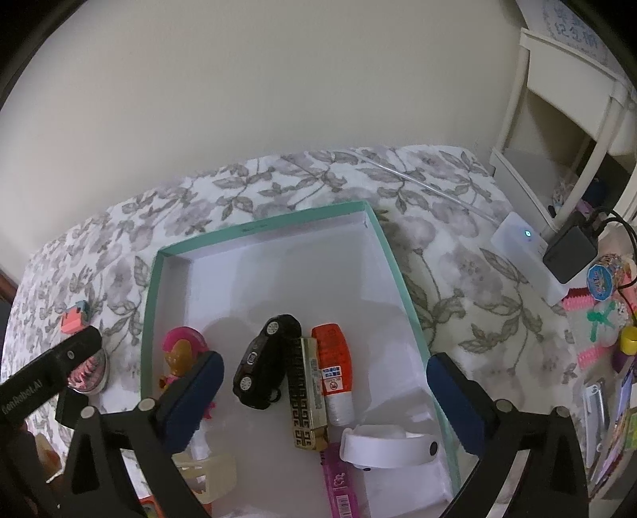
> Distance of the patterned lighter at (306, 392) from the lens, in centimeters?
14.4
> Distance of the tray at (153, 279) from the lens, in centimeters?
21.0
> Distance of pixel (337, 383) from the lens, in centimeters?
15.1
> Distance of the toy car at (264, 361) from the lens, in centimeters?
15.6
